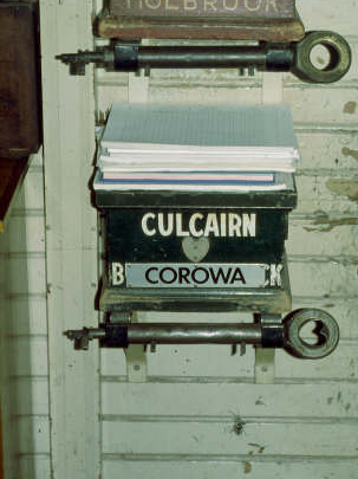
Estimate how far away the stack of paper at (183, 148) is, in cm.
252.5
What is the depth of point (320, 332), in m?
2.68
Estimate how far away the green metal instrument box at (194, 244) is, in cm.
257.0
